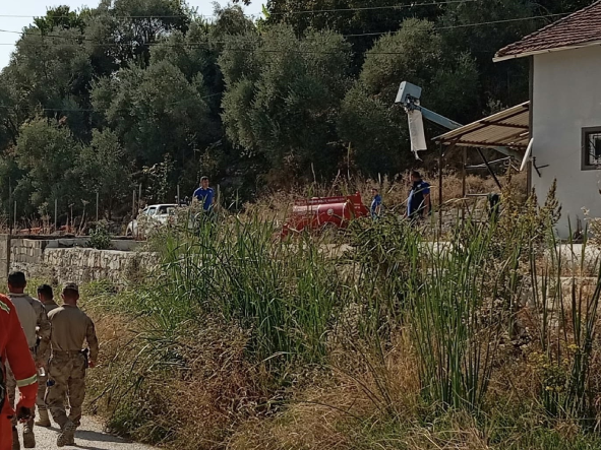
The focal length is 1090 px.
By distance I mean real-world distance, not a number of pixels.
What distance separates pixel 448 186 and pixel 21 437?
19582mm

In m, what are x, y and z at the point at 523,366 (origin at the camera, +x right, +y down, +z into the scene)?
(1.83, 1.17, 9.28)

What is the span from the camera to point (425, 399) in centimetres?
925

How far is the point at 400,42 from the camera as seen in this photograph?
33.0m

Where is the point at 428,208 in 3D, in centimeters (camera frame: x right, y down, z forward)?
(137, -18, 1197)

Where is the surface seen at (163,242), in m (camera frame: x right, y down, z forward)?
(-1.78, 0.23, 14.14)

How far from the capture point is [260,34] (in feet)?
123

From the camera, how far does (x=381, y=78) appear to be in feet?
108

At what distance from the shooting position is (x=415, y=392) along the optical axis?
933 centimetres

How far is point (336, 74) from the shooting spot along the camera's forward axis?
3400 cm

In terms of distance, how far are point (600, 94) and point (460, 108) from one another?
9.98 m

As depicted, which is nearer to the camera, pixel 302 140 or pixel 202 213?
pixel 202 213

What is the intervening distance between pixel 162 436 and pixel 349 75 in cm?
2434

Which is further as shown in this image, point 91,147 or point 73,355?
point 91,147

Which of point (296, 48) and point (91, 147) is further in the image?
point (91, 147)

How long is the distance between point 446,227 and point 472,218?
0.90 meters

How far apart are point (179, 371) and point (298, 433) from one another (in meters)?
2.74

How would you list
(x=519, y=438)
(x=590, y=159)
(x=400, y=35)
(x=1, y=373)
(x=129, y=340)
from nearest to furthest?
(x=1, y=373), (x=519, y=438), (x=129, y=340), (x=590, y=159), (x=400, y=35)

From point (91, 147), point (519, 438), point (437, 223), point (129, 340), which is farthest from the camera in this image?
point (91, 147)

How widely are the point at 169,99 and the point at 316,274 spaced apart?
1117 inches

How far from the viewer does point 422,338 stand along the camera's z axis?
9.35 metres

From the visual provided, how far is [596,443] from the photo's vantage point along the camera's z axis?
331 inches

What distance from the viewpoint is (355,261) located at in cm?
1119
